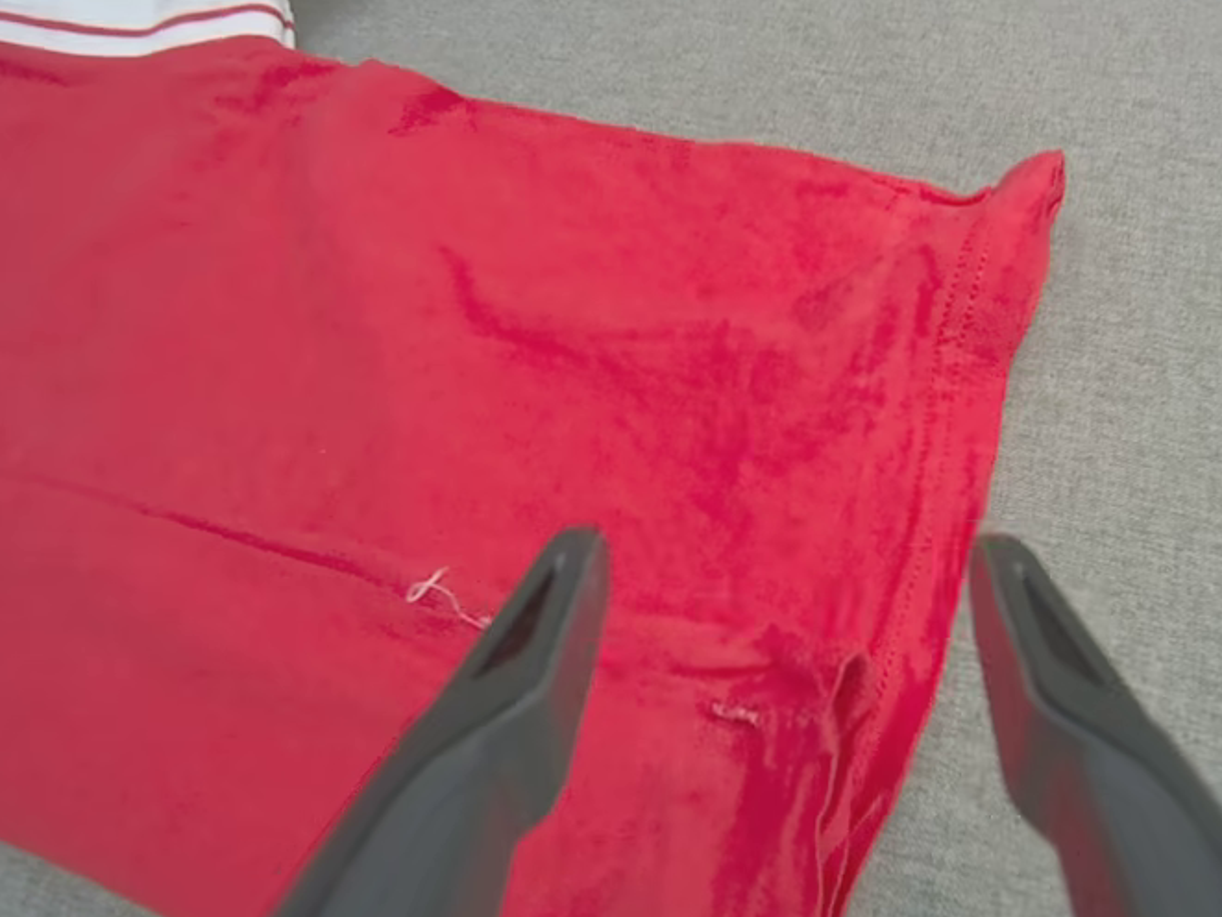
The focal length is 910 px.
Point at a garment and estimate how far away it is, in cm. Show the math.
Pixel: (134, 357)
Edges: (116, 889), (396, 69)
Size in the image = √((396 − 116)² + (889 − 69)²) = 866 px
True size ≈ 23.7 cm
Depth = focal length × true size / size in the image = 910 × 23.7 / 866 = 24.9 cm
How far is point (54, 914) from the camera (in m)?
0.19
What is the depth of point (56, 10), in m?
0.32
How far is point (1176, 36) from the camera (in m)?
0.30
